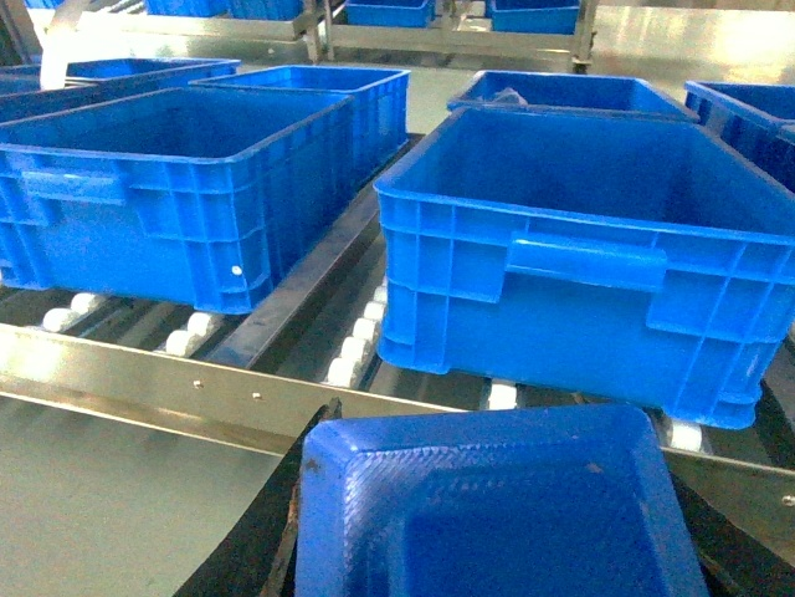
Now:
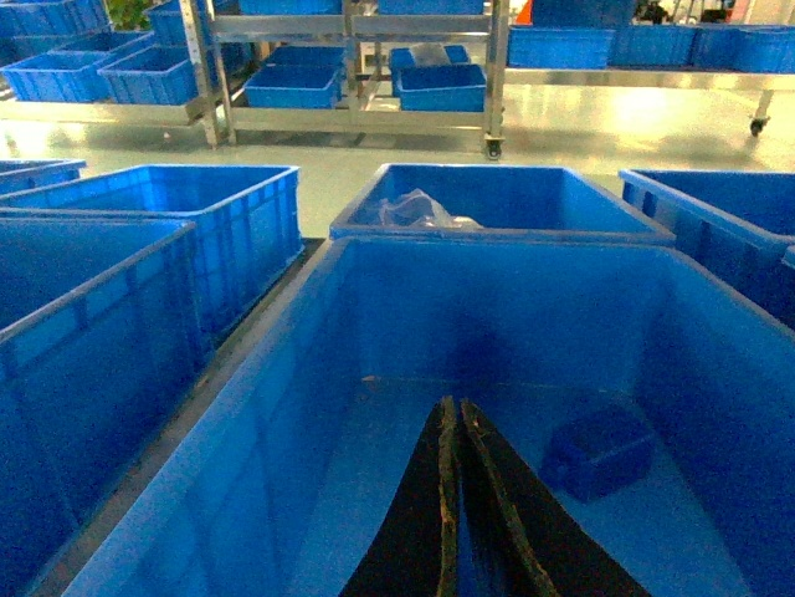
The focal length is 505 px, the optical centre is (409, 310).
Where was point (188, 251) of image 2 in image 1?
[348, 115]
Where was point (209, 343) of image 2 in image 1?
[353, 187]
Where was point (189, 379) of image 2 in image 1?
[344, 206]
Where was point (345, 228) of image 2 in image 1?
[460, 101]
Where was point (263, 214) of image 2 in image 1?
[385, 104]
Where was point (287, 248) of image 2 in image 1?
[397, 138]
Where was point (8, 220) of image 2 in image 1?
[228, 90]
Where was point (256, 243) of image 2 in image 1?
[380, 126]
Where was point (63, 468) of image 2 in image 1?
[298, 221]
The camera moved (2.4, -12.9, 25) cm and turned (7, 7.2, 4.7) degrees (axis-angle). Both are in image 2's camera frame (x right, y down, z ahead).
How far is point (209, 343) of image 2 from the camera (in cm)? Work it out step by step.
In image 1: (353, 187)
Lens distortion: small
With the camera's turn undone = (353, 187) rotated by (-7, -7.2, -4.7) degrees = (282, 256)
Disparity in y = 256 - 343 = -87 px
Pixels from centre = 256 - 310 = -54 px
Depth = (focal length * move down - pixels from centre * move ahead) / disparity = (505 * (-12.9) - (-54) * 25) / (-87) = (-6514.5 - (-1350)) / (-87) = -5164.5 / (-87) = 59.4 cm
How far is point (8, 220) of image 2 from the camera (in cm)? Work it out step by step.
In image 1: (228, 90)
Lens distortion: small
With the camera's turn undone = (228, 90) rotated by (-7, -7.2, -4.7) degrees = (147, 168)
Disparity in x = 147 - 8 = 139 px
Pixels from centre = 147 - 409 = -262 px
Depth = (focal length * move right - pixels from centre * move ahead) / disparity = (505 * 2.4 - (-262) * 25) / 139 = (1212 - (-6550)) / 139 = 7762 / 139 = 55.8 cm
